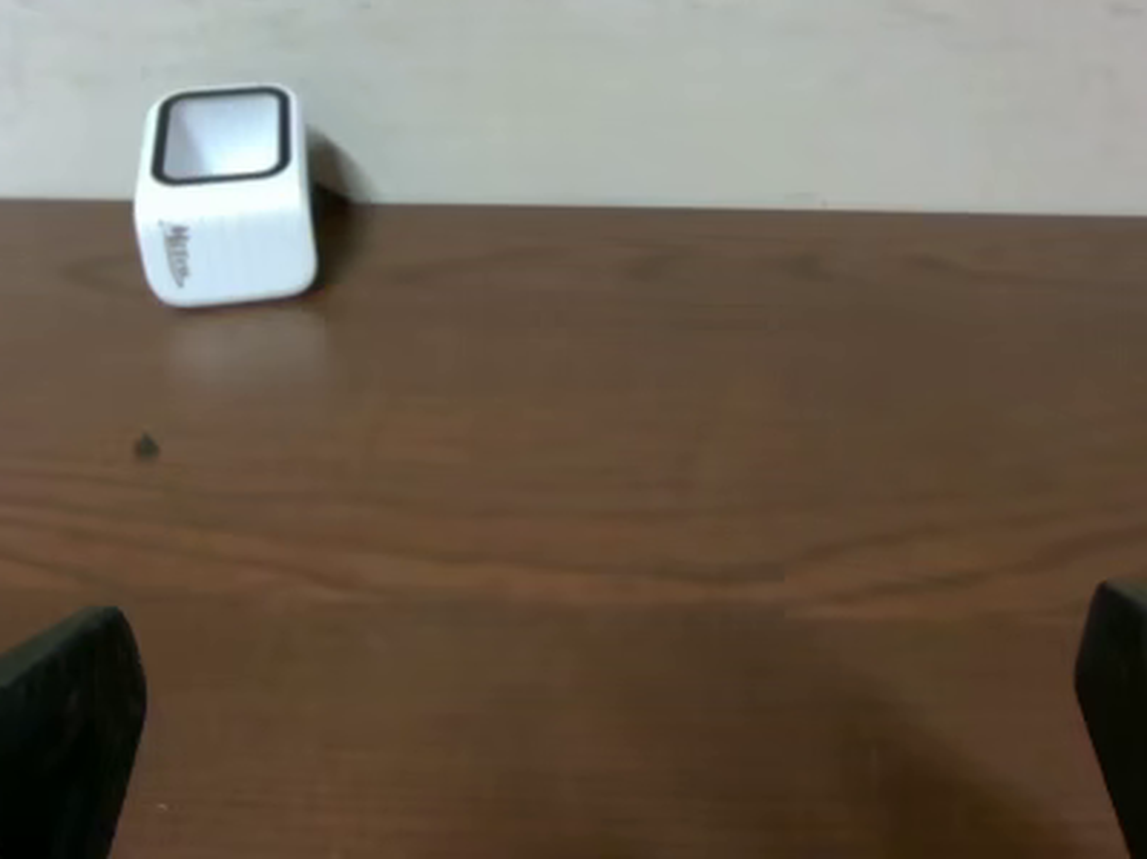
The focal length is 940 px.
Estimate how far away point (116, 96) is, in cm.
58.3
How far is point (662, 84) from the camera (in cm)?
55.5
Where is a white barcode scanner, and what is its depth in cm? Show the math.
Position in the image: (219, 188)
Edges: (132, 205), (307, 187)
Span in the image = sqrt((307 - 132)^2 + (205 - 187)^2) = 176 px
Physical span: about 8.6 cm
Distance from the camera = focal length * physical span / span in the image = 940 * 8.6 / 176 = 45.9 cm
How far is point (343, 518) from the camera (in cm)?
35.5
